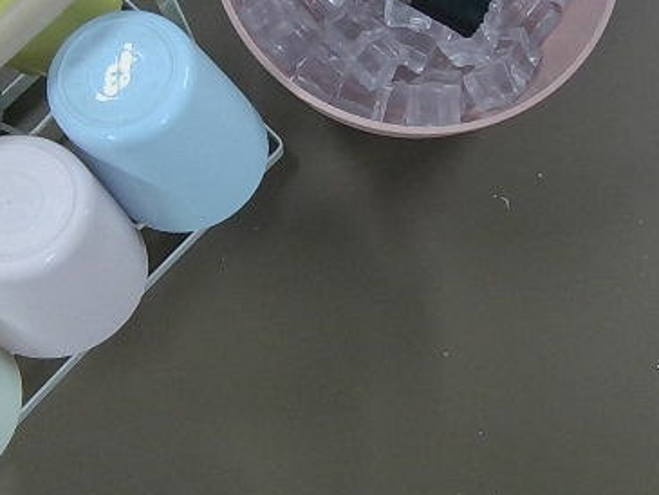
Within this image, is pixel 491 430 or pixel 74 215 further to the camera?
pixel 491 430

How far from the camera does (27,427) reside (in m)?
0.455

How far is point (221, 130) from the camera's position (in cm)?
34.4

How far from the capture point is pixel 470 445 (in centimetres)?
45.3

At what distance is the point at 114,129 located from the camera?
1.023ft

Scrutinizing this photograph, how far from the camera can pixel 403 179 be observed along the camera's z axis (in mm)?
473

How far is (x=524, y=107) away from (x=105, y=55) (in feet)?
0.603

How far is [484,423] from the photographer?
455mm

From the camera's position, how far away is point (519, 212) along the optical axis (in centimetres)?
47.0

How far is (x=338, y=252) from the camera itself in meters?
0.467

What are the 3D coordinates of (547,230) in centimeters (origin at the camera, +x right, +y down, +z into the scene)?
(12.4, -1.0, 46.9)

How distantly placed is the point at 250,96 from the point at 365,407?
0.606 ft

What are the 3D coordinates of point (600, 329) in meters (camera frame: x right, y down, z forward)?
(0.151, 0.046, 0.461)

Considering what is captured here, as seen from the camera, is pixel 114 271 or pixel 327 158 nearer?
pixel 114 271

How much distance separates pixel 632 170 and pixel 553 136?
1.98 inches

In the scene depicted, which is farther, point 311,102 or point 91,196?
point 311,102

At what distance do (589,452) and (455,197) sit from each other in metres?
0.156

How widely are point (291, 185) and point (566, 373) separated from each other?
0.604 feet

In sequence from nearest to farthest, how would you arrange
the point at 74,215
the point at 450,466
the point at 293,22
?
1. the point at 74,215
2. the point at 293,22
3. the point at 450,466

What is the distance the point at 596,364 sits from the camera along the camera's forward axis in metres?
0.459

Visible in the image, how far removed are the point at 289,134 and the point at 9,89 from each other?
158mm

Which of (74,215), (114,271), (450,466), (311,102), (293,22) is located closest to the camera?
(74,215)

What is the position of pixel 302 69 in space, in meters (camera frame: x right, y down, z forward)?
(-0.014, -0.090, 0.423)
